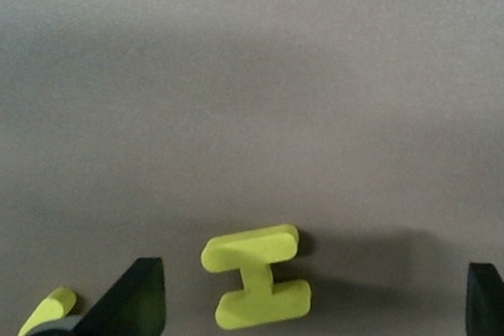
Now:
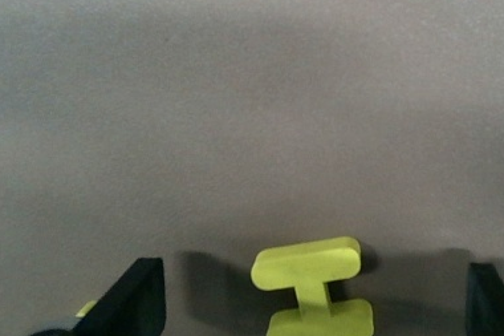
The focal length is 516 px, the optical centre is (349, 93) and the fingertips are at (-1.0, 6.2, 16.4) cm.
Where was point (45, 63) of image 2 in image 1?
[15, 74]
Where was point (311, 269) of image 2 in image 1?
[254, 253]
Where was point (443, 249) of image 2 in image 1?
[371, 233]
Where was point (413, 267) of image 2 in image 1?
[344, 249]
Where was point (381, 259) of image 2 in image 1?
[316, 243]
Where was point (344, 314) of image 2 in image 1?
[284, 292]
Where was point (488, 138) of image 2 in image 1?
[408, 136]
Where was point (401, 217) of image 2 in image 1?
[333, 205]
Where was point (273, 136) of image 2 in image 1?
[221, 136]
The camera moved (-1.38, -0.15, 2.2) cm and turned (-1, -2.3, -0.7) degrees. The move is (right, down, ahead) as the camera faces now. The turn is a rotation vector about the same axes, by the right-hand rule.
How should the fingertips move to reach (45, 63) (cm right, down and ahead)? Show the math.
In image 1: (15, 74)
Lens distortion: small
With the camera's turn undone = (15, 74) rotated by (1, 2.3, 0.7) degrees = (44, 62)
Disparity in x = 44 − 45 = -1 px, too small to triangulate
Depth ≈ 14.6 cm
Right of the camera = (x − centre x) × depth ÷ focal length = (45 − 349) × 14.6 ÷ 516 = -8.6 cm
Down from the camera = (y − centre y) × depth ÷ focal length = (63 − 93) × 14.6 ÷ 516 = -0.8 cm
From the fingertips = (right, down, depth) − fingertips = (-8.6, -0.8, 14.6) − (-1.0, 6.2, 16.4) = (-7.6, -7.0, -1.8) cm
Between the fingers? no
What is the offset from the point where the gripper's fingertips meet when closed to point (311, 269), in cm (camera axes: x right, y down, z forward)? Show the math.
In image 1: (254, 253)
Lens distortion: small
With the camera's turn undone = (254, 253) rotated by (1, 2.3, 0.7) degrees = (274, 241)
Disparity in x = 274 − 311 = -37 px
Pixels from centre = 274 − 349 = -75 px
Depth = (focal length × move right − pixels from centre × move ahead) ÷ disparity = (516 × (-1.38) − (-75) × 2.2) ÷ (-37) = (-712.08 − (-165)) ÷ (-37) = -547.08 ÷ (-37) = 14.8 cm
Right of the camera = (x − centre x) × depth ÷ focal length = (311 − 349) × 14.8 ÷ 516 = -1.1 cm
Down from the camera = (y − centre y) × depth ÷ focal length = (269 − 93) × 14.8 ÷ 516 = 5.0 cm
From the fingertips = (right, down, depth) − fingertips = (-1.1, 5.0, 14.8) − (-1.0, 6.2, 16.4) = (-0.1, -1.2, -1.6) cm
Between the fingers? maybe
